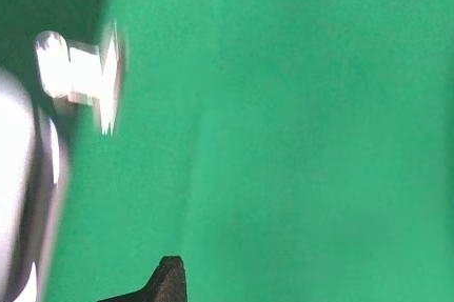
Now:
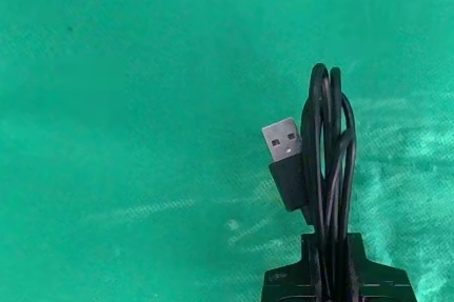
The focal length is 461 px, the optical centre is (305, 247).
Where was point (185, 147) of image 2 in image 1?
out of view
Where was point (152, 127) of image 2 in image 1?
out of view
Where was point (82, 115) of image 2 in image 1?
out of view
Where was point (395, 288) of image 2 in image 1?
on the gripper
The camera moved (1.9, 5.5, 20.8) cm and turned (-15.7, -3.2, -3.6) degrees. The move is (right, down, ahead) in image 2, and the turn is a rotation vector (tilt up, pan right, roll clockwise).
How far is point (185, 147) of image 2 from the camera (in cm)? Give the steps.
Same point in image 1: out of view, so can't triangulate
Depth ~ 17.8 cm
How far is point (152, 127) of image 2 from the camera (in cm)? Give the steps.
Same point in image 1: out of view, so can't triangulate
Depth ~ 17.6 cm
